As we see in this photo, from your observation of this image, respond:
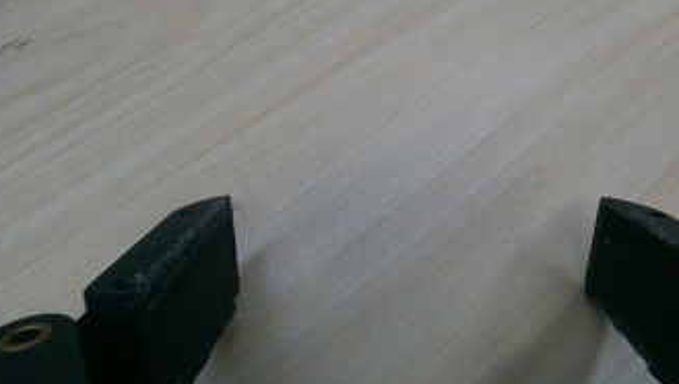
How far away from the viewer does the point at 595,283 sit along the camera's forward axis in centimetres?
8.9

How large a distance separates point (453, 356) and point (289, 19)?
0.113m

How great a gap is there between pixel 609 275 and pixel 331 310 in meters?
0.058

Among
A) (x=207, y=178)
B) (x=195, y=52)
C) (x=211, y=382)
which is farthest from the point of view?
(x=195, y=52)

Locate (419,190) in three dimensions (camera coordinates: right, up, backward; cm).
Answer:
(2.1, 0.0, -11.4)

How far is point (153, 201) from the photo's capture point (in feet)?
0.388

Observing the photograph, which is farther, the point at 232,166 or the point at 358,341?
the point at 232,166

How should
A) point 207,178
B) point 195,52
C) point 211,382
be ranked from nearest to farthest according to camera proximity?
point 211,382 < point 207,178 < point 195,52

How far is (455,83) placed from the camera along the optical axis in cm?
13.0

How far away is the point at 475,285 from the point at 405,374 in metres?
0.026

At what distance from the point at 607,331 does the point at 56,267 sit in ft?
0.409

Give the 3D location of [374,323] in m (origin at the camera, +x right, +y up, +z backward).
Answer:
(0.008, -0.029, -0.099)

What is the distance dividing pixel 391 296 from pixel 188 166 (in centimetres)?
6.4

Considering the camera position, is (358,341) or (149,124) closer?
(358,341)

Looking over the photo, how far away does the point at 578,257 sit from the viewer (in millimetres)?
103

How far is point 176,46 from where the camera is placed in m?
0.144

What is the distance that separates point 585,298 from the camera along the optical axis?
3.74 inches

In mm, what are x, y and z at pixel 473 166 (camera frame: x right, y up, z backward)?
(36, 7, -117)

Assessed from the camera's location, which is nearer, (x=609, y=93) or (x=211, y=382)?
(x=211, y=382)

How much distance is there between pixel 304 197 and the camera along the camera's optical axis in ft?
0.379

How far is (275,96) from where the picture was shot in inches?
5.20

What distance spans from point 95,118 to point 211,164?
1.54 inches

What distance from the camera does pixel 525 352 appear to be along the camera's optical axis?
94 mm
